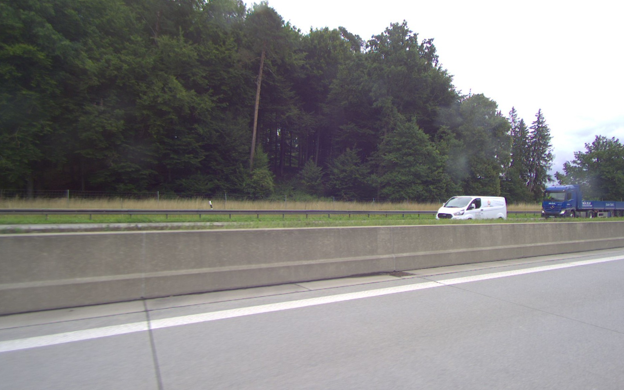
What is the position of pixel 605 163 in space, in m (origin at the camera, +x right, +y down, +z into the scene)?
(64.87, -6.71, 73.71)

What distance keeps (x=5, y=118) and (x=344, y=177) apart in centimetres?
3991

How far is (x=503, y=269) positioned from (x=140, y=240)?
24.0 ft

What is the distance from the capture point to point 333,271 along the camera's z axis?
6.84m

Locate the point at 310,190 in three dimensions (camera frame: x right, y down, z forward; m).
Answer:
(-0.26, -0.60, 54.38)

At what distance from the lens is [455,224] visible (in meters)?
8.80

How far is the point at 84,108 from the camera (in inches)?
1454

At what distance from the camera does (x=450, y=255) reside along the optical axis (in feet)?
28.1

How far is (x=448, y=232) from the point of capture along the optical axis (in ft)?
28.5

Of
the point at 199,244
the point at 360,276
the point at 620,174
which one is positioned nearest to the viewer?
the point at 199,244

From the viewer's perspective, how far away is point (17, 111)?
33.9 meters

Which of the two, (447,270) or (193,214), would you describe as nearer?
(447,270)

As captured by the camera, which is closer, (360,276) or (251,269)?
(251,269)

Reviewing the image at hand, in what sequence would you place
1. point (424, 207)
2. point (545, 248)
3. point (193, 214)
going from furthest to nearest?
point (424, 207) > point (193, 214) > point (545, 248)

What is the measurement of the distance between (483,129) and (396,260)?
5572 centimetres

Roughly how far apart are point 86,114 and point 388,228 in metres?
39.0

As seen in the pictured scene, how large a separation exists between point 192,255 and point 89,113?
3820 cm

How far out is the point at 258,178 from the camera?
4789 centimetres

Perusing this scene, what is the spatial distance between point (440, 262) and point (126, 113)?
135ft

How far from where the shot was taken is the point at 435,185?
166ft

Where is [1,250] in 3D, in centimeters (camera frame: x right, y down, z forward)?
(-403, 70, 457)

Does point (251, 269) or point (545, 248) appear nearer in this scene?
point (251, 269)

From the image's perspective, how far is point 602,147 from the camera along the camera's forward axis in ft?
244
